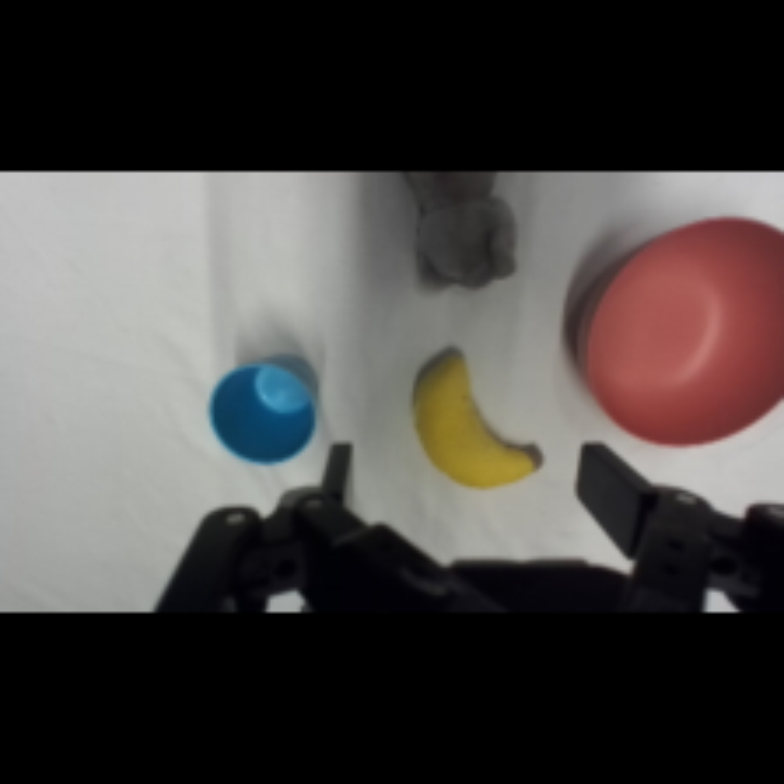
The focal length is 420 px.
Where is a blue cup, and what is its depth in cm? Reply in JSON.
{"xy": [264, 414], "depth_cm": 38.0}
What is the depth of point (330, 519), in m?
0.100
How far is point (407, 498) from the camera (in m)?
0.420
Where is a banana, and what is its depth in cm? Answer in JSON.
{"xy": [453, 435], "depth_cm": 35.8}
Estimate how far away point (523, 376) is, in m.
0.386
